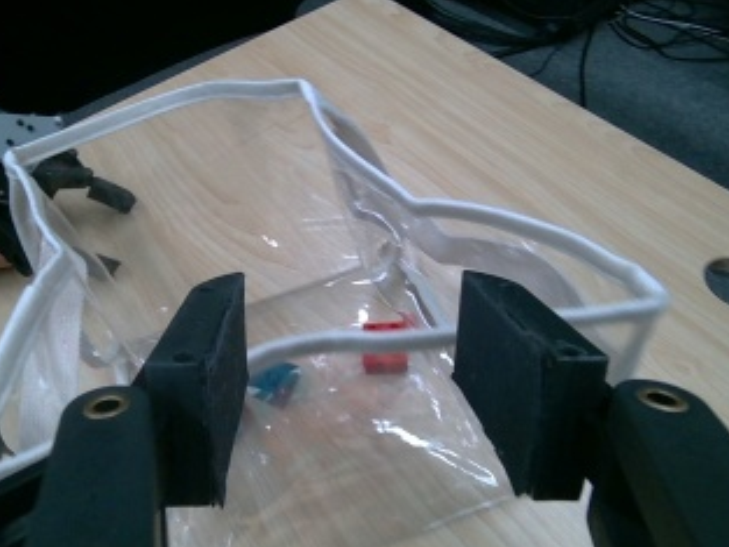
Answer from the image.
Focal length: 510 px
**From where this photo was taken, how far away is point (315, 422) (centimetres)? Tell me briefly.**
35.0 cm from the camera.

**Check which of the bag @ (171, 185) and the teal brick @ (278, 382) is farther from the camera. Tell me briefly.**
The more distant is the bag.

**Compute the depth of point (473, 503) in camera coordinates. (in centimetres) Tell me briefly.**
32.4 cm or so.

